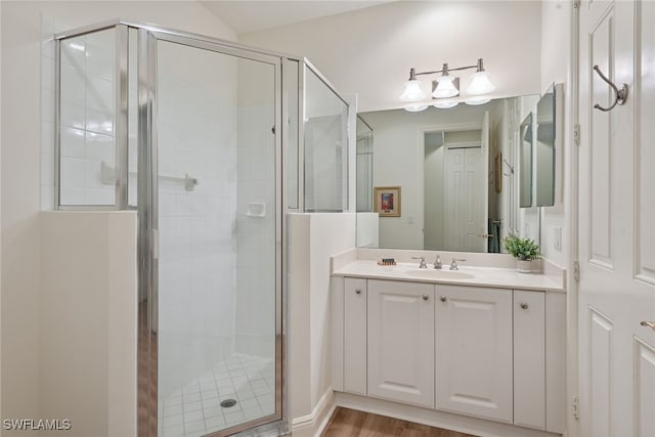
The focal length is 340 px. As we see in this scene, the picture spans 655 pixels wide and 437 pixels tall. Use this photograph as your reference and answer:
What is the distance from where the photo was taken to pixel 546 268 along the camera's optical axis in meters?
2.00

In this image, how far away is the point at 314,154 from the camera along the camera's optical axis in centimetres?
208

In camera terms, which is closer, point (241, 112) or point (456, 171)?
point (241, 112)

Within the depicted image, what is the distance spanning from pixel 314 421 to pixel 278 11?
9.15ft

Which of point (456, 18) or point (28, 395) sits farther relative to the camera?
point (456, 18)

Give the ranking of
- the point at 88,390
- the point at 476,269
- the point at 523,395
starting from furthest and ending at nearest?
the point at 476,269 → the point at 523,395 → the point at 88,390

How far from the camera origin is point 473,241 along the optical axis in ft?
7.72

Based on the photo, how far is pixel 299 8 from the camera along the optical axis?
2.58 m

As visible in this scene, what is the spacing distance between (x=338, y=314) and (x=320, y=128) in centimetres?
117

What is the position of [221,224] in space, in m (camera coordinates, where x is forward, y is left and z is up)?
(2.06, 0.64, -0.04)

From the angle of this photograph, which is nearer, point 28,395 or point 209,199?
point 28,395

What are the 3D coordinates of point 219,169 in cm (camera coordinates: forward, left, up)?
(203, 64, 29)

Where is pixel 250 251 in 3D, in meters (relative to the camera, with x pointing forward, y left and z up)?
(2.01, 0.45, -0.19)

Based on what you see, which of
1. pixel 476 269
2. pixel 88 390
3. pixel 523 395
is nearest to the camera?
pixel 88 390

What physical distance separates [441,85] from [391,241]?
44.8 inches

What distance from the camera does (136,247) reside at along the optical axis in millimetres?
1455

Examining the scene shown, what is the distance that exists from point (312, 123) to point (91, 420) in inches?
70.1

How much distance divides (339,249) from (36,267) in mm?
1563

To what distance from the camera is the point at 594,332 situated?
135 centimetres

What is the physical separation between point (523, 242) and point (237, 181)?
1761 millimetres

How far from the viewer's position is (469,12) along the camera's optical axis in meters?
2.32

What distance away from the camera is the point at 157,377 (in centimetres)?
156

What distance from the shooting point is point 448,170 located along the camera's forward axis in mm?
2424
